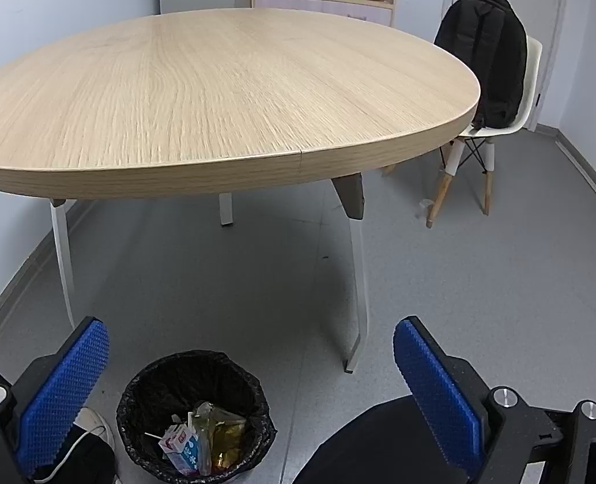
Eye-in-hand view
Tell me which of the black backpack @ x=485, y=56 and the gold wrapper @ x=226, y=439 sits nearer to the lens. gold wrapper
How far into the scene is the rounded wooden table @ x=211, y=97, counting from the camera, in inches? 10.4
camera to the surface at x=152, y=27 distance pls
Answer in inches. 22.1
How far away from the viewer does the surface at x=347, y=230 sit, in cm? 127.8
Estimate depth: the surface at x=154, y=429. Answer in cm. 61.0
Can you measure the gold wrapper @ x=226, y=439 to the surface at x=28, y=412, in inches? 26.7
